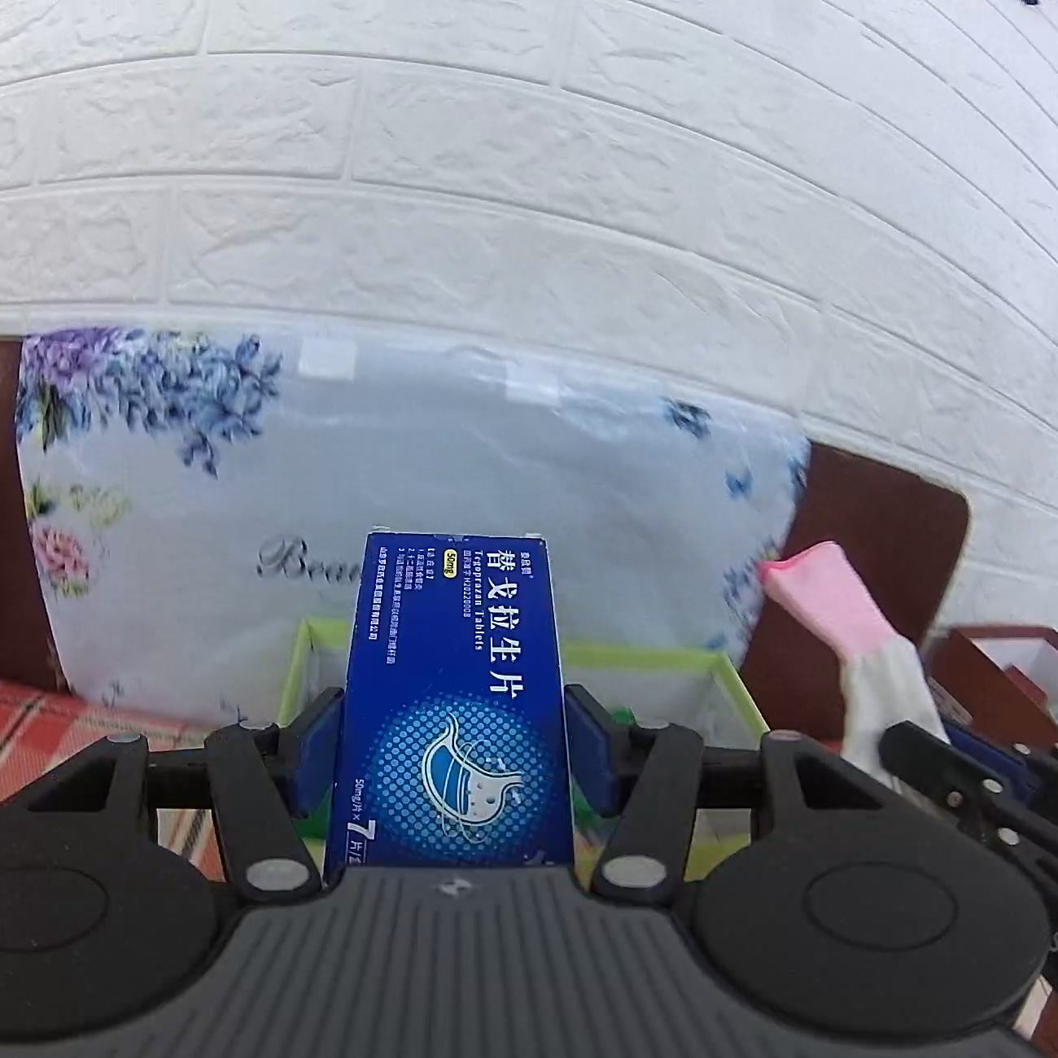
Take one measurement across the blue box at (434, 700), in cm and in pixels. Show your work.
Real size ≈ 5.1 cm
Edge pixels: (344, 706), (561, 692)
Size in the image = √((561 − 344)² + (706 − 692)²) = 217 px
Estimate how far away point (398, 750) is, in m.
0.129
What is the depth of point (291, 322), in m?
0.299
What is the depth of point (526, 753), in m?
0.128
